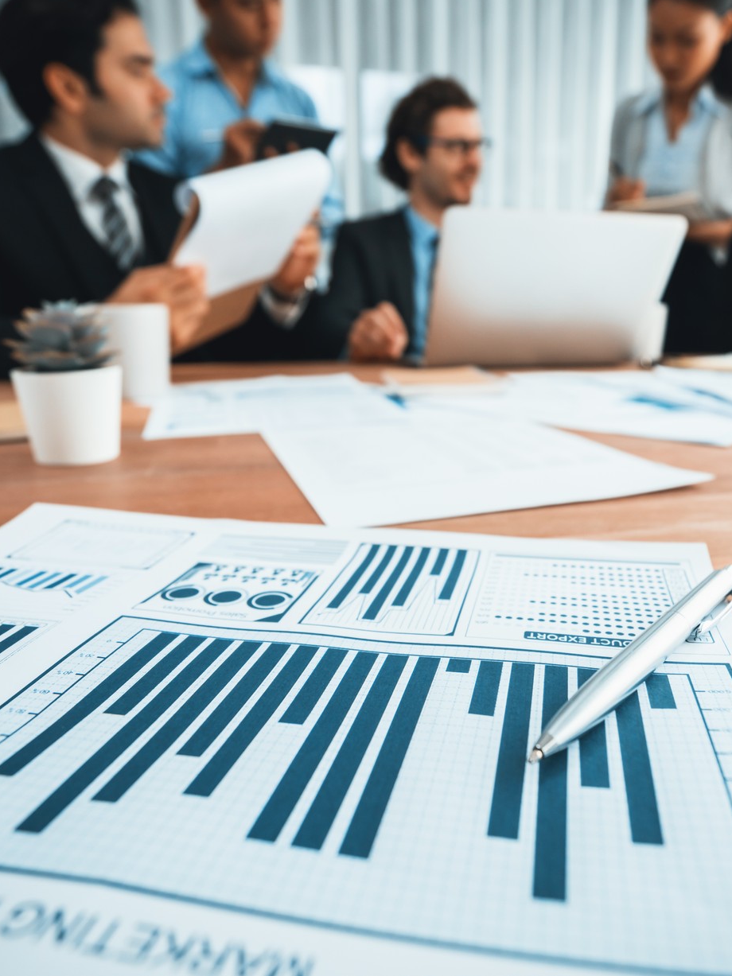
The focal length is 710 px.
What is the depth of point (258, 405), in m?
0.766
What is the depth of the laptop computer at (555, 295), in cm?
97.3
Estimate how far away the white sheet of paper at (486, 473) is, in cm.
52.2
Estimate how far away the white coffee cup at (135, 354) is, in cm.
77.5
